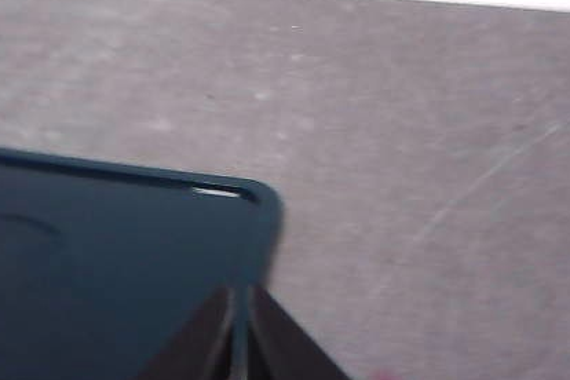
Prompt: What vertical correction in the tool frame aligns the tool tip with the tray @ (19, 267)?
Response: It's 3.6 inches down in the gripper's frame.

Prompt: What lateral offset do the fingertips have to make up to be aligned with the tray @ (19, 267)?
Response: 4.2 inches left.

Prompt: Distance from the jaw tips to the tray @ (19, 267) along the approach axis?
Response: About 6.4 inches, forward only.

